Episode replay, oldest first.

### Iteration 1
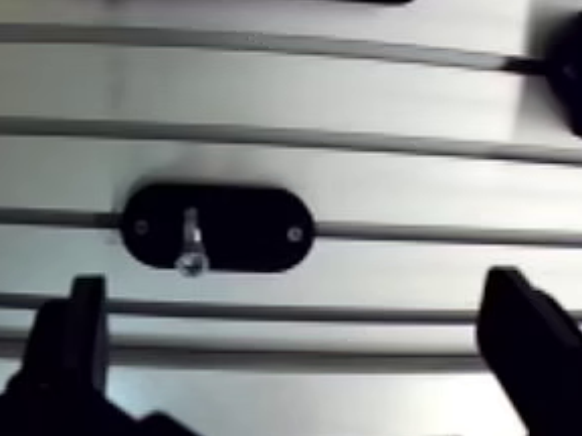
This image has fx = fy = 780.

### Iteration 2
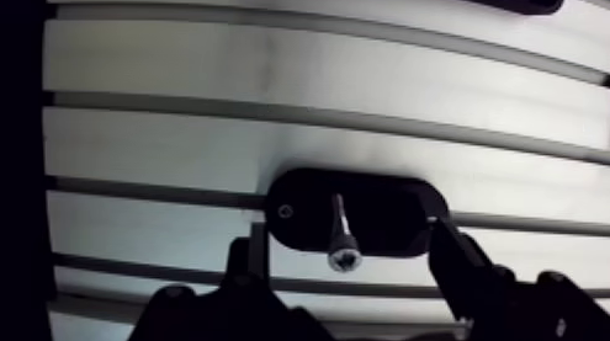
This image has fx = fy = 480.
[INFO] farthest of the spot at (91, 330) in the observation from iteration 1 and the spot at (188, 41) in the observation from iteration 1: the spot at (188, 41) in the observation from iteration 1
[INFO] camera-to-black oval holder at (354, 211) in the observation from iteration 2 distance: 25.0 cm
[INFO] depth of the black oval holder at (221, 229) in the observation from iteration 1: 40.6 cm
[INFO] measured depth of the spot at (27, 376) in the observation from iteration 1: 12.4 cm
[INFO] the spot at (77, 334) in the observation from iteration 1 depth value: 13.6 cm
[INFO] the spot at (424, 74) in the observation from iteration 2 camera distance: 24.7 cm
